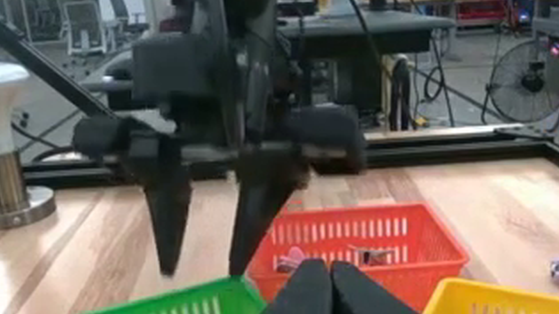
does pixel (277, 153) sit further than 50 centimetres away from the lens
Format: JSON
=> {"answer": false}
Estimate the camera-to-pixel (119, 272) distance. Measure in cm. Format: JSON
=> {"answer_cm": 52.2}
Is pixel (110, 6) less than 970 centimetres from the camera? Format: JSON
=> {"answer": true}
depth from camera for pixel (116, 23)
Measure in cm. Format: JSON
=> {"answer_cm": 410.6}
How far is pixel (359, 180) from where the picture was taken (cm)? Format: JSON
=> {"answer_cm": 72.1}
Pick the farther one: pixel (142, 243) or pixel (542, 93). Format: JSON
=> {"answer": "pixel (542, 93)"}
